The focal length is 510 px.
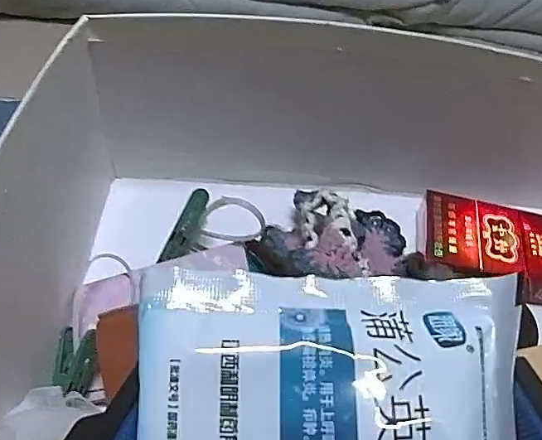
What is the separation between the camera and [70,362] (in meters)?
0.222

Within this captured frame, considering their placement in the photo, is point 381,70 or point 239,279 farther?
point 381,70

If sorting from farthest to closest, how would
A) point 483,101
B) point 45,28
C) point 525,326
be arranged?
point 45,28 > point 483,101 > point 525,326

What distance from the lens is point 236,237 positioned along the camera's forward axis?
276mm

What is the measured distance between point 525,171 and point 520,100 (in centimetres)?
5.7

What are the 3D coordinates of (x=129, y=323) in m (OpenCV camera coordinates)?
(-0.064, 0.046, 0.221)

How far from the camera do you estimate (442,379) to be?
9.7 cm

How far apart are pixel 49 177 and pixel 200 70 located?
0.312 feet

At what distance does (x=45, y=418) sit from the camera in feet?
0.555

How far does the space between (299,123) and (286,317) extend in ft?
0.627

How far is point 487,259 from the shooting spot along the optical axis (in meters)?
0.266

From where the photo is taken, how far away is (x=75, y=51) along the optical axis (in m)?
0.227

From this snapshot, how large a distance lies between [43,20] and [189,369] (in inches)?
21.47

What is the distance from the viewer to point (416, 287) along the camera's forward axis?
0.367 ft

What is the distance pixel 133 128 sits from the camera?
0.939 feet

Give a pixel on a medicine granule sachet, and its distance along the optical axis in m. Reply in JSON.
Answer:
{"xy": [323, 411], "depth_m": 0.094}

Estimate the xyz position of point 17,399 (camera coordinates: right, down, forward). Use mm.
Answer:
(-107, 73, 183)

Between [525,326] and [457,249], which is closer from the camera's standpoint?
[525,326]
